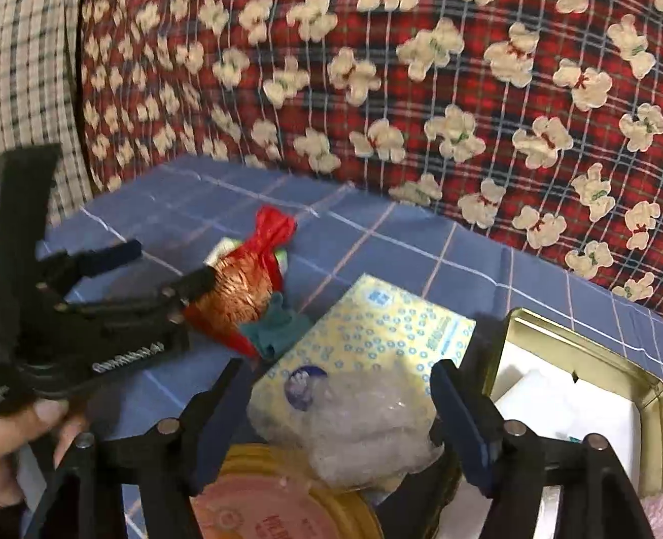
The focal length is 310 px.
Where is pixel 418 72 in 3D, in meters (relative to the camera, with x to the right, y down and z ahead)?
(0.100, -0.232, 0.303)

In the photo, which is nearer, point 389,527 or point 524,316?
point 389,527

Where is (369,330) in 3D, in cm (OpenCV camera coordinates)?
(2.3, 3.7, 18.7)

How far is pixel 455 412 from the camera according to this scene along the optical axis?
3.25 inches

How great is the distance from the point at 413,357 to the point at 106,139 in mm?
952

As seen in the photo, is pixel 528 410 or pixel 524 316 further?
pixel 524 316

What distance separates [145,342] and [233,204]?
1.058 feet

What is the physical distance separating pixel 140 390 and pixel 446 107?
41.9 cm

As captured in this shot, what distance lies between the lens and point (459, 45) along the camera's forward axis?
26.1cm

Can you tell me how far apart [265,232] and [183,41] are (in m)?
0.461

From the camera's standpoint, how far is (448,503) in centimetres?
10.8

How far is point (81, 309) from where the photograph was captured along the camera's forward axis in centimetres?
11.2

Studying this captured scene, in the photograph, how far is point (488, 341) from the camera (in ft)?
0.833

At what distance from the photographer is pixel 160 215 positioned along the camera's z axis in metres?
0.386

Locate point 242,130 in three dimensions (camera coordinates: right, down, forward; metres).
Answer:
(-0.154, -0.241, 0.485)

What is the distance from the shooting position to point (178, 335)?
0.440 ft

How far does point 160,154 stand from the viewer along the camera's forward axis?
0.642 metres

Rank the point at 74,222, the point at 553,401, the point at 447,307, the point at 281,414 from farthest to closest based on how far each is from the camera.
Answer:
the point at 74,222, the point at 447,307, the point at 553,401, the point at 281,414

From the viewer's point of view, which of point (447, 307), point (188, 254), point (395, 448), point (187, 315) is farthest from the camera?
point (188, 254)

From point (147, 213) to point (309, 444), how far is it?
39.9 cm

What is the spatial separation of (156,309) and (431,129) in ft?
1.160

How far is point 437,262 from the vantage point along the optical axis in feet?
1.114

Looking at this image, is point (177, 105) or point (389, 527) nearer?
point (389, 527)
